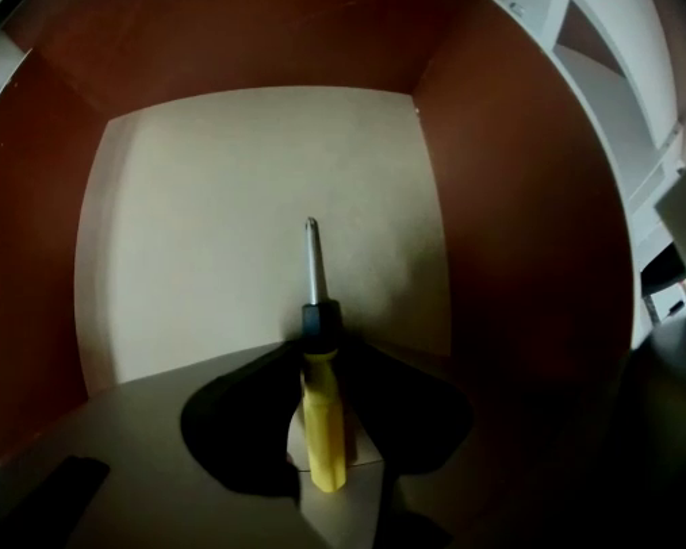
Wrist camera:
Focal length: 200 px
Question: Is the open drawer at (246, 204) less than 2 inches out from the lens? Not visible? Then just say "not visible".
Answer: nope

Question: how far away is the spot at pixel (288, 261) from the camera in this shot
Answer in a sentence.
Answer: I'd estimate 4.2 inches.

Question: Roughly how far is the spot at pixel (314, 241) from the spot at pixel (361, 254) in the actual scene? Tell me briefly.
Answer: Approximately 1.1 inches.

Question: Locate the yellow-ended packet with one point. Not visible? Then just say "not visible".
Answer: not visible

